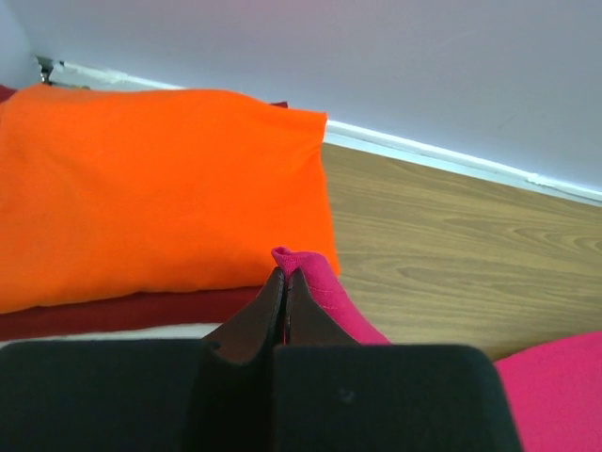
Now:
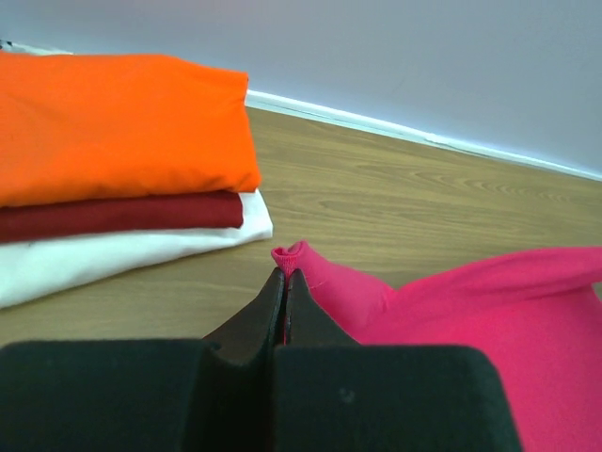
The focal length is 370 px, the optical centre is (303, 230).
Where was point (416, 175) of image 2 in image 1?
[515, 232]
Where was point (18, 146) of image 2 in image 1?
[51, 229]
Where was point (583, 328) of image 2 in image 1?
out of view
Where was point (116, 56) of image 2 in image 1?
[172, 94]
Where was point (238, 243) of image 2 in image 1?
hidden
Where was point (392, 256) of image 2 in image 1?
[482, 343]
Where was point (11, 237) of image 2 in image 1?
[41, 334]
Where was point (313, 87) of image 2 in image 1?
[400, 119]
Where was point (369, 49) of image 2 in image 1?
[479, 81]
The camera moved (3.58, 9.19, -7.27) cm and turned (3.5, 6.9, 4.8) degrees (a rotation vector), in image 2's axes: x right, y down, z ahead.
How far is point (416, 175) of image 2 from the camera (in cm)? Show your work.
In image 1: (515, 232)
Lens distortion: small
Corrected for the turn = (515, 232) rotated by (-3.5, -6.9, -4.8) degrees = (460, 239)
Disparity in y = 239 − 175 = 64 px
Pixels from centre = 239 − 230 = 9 px
Depth = (focal length × move down − pixels from centre × move ahead) / disparity = (370 × 9.19 − 9 × (-7.27)) / 64 = (3400.3 − (-65.43)) / 64 = 3465.73 / 64 = 54.2 cm
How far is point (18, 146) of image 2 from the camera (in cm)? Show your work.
In image 1: (51, 229)
Lens distortion: small
Corrected for the turn = (51, 229) rotated by (-3.5, -6.9, -4.8) degrees = (-20, 278)
Disparity in y = 278 − 146 = 132 px
Pixels from centre = 278 − 230 = 48 px
Depth = (focal length × move down − pixels from centre × move ahead) / disparity = (370 × 9.19 − 48 × (-7.27)) / 132 = (3400.3 − (-348.96)) / 132 = 3749.26 / 132 = 28.4 cm
